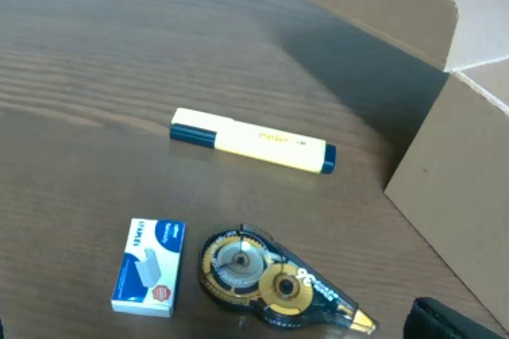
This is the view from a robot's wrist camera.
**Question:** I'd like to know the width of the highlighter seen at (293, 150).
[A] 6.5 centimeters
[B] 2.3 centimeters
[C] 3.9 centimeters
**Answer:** B

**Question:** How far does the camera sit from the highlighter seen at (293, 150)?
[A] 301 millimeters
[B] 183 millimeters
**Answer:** A

